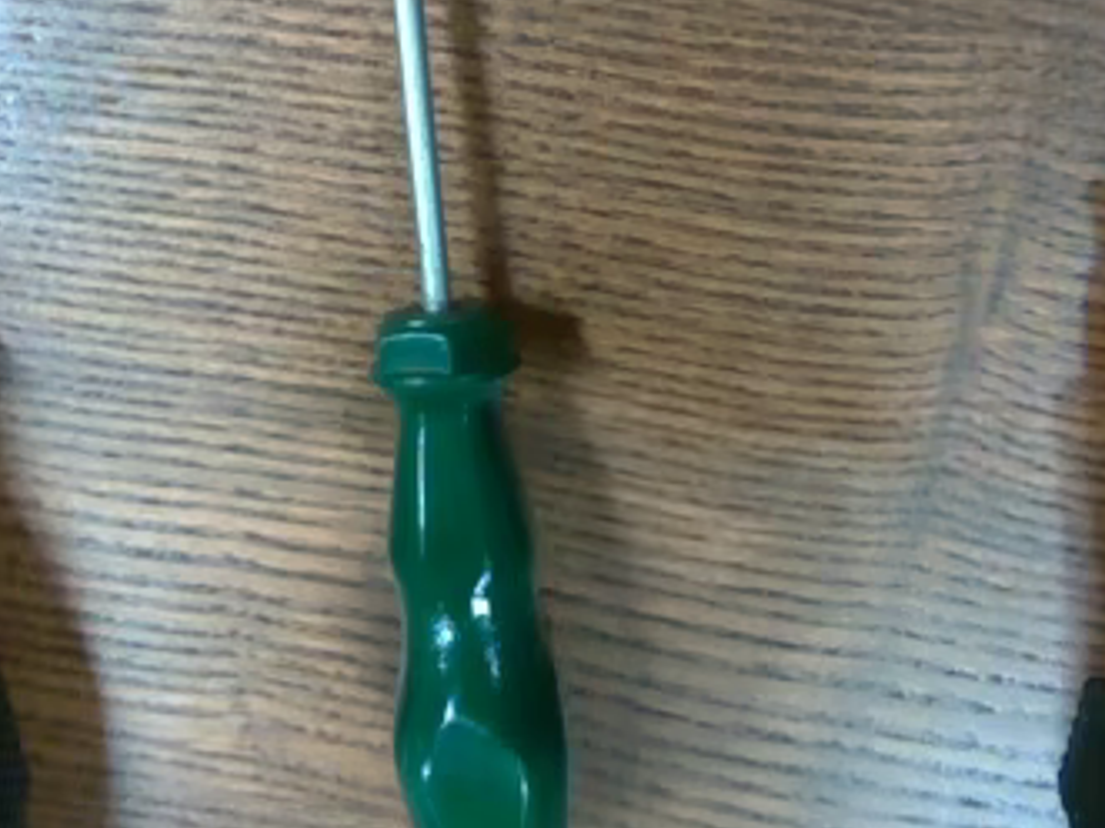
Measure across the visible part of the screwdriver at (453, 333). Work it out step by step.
Real size ≈ 1.4 cm
Opposite edges: (380, 337), (513, 330)
Size in the image = √((513 − 380)² + (337 − 330)²) = 133 px
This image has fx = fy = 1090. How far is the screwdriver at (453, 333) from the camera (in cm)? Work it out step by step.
Depth = focal length × real size / size in the image = 1090 × 1.4 / 133 = 11.5 cm
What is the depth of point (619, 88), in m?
0.116
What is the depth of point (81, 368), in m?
0.126
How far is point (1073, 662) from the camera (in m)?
0.127
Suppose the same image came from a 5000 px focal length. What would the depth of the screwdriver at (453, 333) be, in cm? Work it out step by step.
Depth = focal length × real size / size in the image = 5000 × 1.4 / 133 = 52.6 cm
